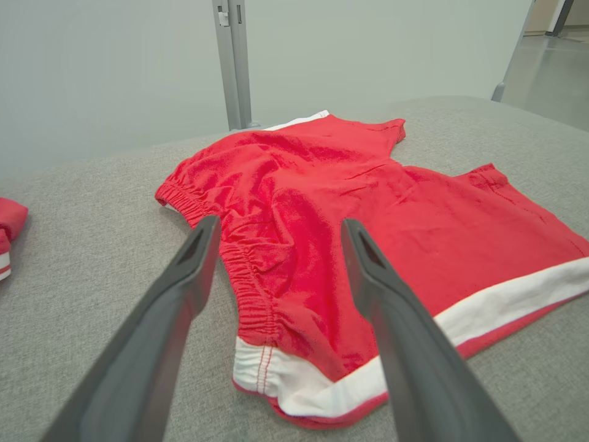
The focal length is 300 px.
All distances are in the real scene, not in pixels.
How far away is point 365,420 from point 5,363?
19.8 cm

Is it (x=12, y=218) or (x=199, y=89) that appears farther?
(x=199, y=89)

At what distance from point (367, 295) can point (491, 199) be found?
0.767ft

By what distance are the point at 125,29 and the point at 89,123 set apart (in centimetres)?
19.4

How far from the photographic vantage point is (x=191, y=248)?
0.084m

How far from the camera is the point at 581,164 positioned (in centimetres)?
35.4

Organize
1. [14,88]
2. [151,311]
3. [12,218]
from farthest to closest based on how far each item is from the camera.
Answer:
[14,88] → [12,218] → [151,311]

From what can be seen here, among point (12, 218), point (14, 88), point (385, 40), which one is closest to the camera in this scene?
point (12, 218)

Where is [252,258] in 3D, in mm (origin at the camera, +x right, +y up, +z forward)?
(-26, -23, 185)

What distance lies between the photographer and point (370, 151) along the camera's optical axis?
30.7cm

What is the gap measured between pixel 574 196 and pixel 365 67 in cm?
61.4

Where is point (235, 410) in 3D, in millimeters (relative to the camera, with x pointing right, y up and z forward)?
(-29, -94, 148)

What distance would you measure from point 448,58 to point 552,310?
0.908 meters

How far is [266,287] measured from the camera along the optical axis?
176 millimetres

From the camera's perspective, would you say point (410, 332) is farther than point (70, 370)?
No

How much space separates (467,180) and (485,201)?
0.037m

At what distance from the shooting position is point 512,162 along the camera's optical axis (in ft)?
1.117

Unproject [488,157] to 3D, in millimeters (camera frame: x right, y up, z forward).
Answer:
(215, 71, 347)

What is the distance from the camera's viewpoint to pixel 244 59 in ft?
2.072

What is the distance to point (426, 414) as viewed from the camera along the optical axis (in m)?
0.056

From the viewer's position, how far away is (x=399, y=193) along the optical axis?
270 millimetres

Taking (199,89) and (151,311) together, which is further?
(199,89)

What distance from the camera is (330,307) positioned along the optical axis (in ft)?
0.566
